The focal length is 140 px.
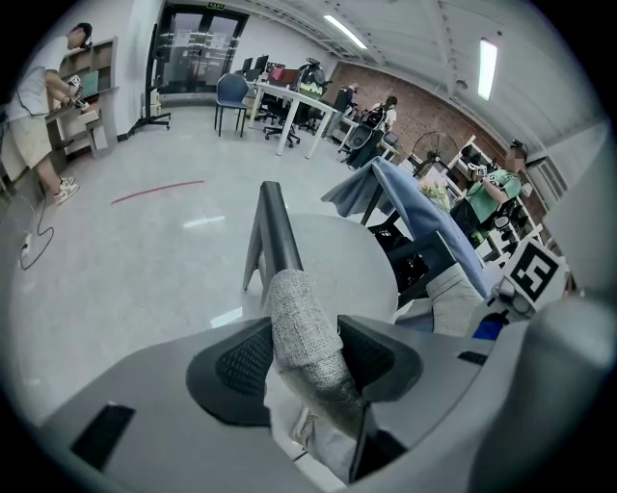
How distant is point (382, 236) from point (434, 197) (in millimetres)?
355

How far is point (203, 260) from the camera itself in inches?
25.39

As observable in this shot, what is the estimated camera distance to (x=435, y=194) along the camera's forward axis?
468 mm

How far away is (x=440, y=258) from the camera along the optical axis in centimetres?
33.0

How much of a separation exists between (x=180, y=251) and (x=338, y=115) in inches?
172.83

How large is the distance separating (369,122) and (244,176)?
83.69 inches

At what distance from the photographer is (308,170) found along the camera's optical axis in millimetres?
1710

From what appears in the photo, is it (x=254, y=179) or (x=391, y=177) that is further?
(x=254, y=179)

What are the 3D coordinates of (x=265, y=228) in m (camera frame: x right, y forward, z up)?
(-0.031, 0.111, 0.015)

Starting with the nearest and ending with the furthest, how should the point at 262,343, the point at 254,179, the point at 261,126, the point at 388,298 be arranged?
the point at 262,343
the point at 388,298
the point at 254,179
the point at 261,126

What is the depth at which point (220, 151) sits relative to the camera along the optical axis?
1.257 meters

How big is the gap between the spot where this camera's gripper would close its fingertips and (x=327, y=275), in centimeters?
22.3

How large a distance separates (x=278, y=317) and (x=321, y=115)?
5.086 metres

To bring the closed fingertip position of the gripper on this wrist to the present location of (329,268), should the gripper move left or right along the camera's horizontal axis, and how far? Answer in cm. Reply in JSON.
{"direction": "right", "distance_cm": 4.9}

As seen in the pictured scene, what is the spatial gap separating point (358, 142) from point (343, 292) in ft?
8.347

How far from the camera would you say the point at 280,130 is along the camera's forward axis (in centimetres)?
198.7

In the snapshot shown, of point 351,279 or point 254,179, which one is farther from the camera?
point 254,179

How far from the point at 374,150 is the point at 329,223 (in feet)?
8.362

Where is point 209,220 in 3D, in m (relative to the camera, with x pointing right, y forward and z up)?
(-0.582, 0.783, 0.166)

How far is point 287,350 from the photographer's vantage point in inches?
2.57

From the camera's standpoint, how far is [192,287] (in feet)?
1.820

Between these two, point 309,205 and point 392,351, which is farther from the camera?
point 309,205

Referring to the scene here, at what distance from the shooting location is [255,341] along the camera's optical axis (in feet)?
0.222

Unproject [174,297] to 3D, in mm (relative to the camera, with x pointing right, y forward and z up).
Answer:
(-581, 499, -223)

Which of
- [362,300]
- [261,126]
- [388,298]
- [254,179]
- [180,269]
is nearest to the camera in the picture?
[362,300]

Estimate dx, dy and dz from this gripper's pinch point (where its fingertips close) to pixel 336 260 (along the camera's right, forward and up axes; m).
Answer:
(0.073, 0.258, 0.019)

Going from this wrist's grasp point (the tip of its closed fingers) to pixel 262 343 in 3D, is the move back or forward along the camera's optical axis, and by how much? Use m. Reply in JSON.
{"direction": "back", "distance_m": 0.036}
